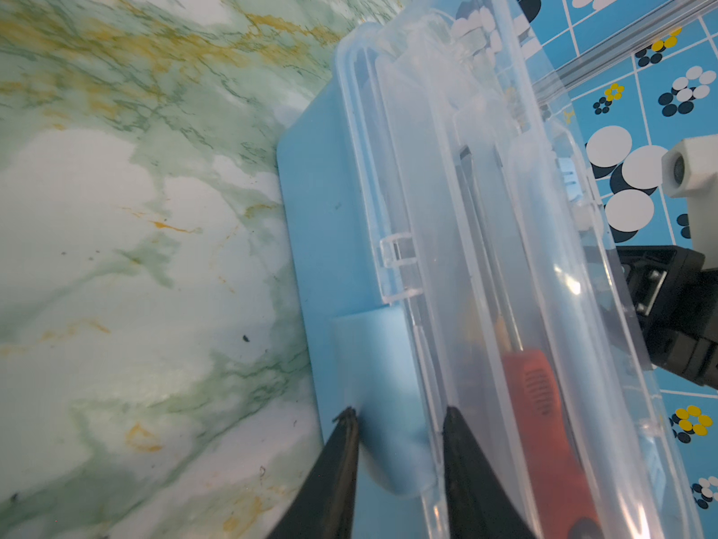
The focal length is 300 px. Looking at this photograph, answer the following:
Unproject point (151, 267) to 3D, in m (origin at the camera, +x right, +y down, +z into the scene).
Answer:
(-0.077, -0.001, 0.127)

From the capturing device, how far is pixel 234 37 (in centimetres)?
17.0

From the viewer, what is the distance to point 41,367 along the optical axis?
4.16 inches

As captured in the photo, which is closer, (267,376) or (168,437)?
(168,437)

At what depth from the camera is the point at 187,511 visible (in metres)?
0.121

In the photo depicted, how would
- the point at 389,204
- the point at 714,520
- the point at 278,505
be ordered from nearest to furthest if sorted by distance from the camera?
the point at 389,204 < the point at 278,505 < the point at 714,520

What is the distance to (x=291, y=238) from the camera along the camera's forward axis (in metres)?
0.163

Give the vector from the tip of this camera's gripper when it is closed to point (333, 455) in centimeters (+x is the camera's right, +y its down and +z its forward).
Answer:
(-1.8, -0.4, -2.1)

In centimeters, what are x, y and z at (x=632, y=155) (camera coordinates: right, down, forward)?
(52.9, -20.5, 50.5)

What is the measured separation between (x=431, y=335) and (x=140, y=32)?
17.3cm

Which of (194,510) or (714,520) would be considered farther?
(714,520)

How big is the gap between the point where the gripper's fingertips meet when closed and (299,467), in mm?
76

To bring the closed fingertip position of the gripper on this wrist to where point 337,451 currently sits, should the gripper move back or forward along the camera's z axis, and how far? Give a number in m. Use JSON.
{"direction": "back", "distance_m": 0.019}

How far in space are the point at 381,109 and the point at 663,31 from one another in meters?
0.732

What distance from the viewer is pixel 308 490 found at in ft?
0.221

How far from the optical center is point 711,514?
45.7cm

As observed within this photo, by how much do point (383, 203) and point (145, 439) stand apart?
0.364 feet

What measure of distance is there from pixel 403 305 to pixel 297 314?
76 millimetres

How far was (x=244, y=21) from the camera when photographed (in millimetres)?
176

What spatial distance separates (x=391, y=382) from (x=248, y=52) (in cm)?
18.3

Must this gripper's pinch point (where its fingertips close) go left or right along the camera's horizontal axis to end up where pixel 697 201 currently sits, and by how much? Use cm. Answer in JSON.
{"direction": "right", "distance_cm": 21.3}

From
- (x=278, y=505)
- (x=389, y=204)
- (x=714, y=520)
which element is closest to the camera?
(x=389, y=204)

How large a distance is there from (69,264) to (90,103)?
58 millimetres

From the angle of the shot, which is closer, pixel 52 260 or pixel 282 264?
pixel 52 260

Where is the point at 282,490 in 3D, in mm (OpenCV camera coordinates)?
(-31, 89, 142)

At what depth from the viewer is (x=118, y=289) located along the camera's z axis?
4.71 inches

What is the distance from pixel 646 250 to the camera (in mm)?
166
